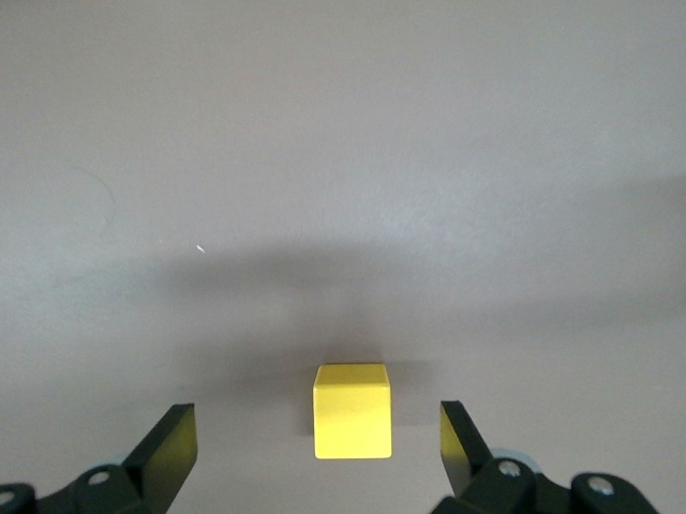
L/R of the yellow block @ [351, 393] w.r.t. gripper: right
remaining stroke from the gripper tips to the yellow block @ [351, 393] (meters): 0.09
